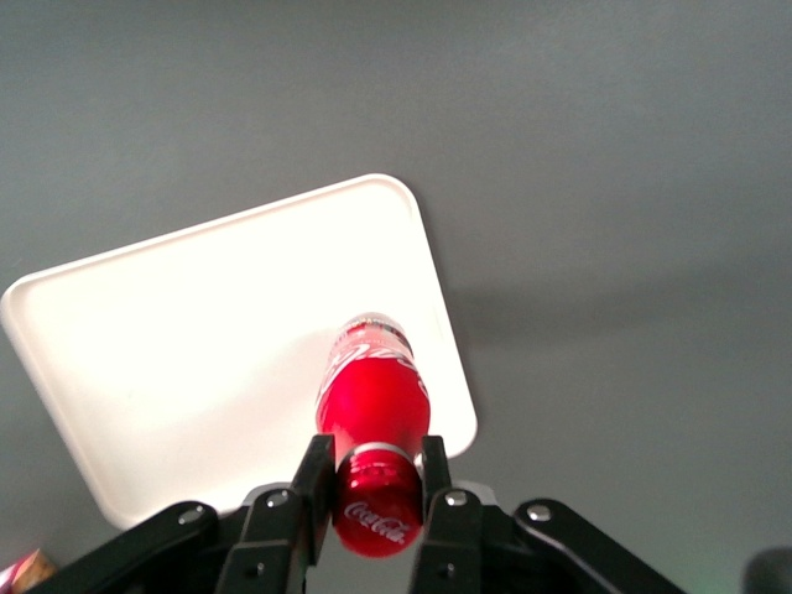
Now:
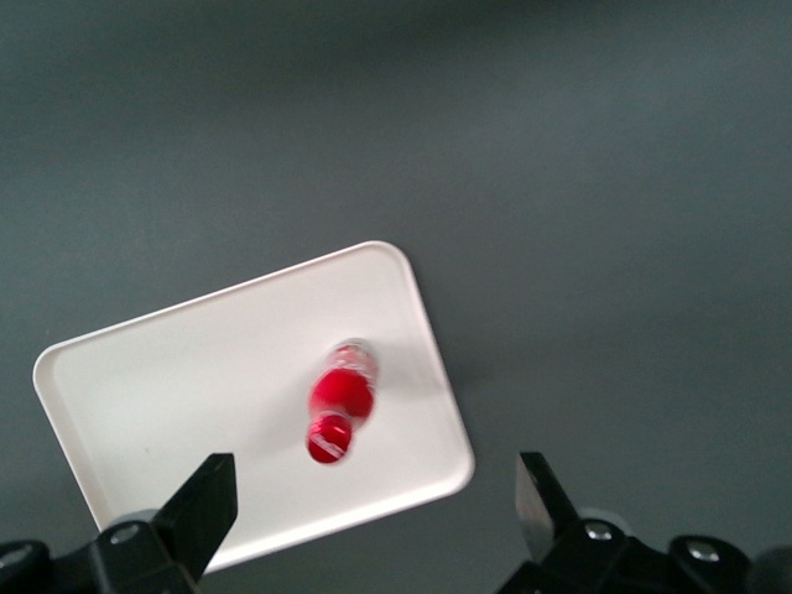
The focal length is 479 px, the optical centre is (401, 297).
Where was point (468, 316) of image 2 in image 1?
[479, 263]
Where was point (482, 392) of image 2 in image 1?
[489, 348]
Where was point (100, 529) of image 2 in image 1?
[84, 469]
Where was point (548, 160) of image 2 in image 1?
[585, 83]
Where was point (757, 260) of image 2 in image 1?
out of view
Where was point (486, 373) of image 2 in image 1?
[496, 327]
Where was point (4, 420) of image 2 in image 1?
out of view
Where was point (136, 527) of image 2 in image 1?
on the gripper
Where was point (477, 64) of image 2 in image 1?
out of view
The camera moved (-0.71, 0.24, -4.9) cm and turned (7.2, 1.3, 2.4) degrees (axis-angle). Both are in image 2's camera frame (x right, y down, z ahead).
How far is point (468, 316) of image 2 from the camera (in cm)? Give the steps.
Same point in image 1: (479, 263)
Lens distortion: small
Without the rotation = (479, 263) rotated by (-7.2, -1.3, -2.4) degrees = (468, 320)
Parallax in y = 320 - 316 = 4 px, too small to triangulate
Estimated depth ≈ 46.9 cm
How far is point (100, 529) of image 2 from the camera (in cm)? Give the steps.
Same point in image 1: (84, 469)
Lens distortion: small
Without the rotation = (84, 469) rotated by (-7.2, -1.3, -2.4) degrees = (58, 559)
Parallax in x = 58 - 100 = -42 px
Pixels from centre = 58 - 401 = -343 px
Depth = (focal length * move right - pixels from centre * move ahead) / parallax = (479 * (-0.71) - (-343) * (-4.9)) / (-42) = (-340.09 - 1680.7) / (-42) = -2020.79 / (-42) = 48.1 cm
